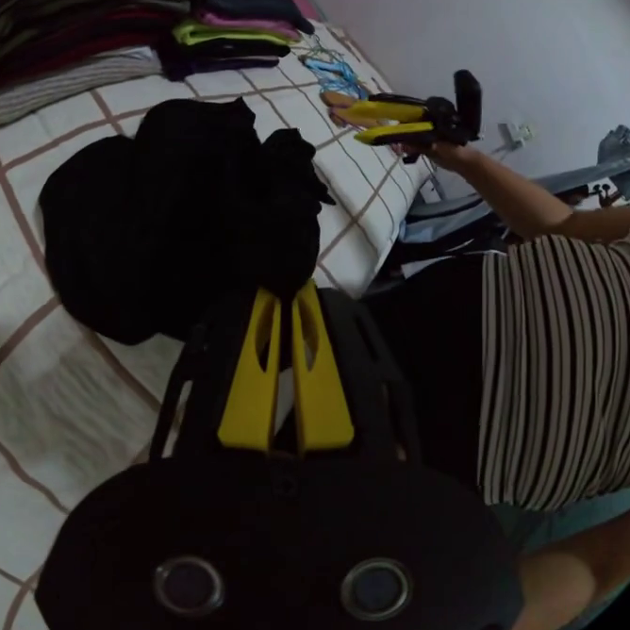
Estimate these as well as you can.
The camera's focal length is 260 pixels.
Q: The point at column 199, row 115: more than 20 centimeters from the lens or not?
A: yes
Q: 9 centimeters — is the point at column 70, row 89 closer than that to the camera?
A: no
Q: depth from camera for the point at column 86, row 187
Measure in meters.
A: 0.199 meters
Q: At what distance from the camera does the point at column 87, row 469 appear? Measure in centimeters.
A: 19.4 centimeters
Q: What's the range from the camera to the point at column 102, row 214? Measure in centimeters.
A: 21.3 centimeters
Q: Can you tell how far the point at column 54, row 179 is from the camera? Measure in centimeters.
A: 17.2 centimeters
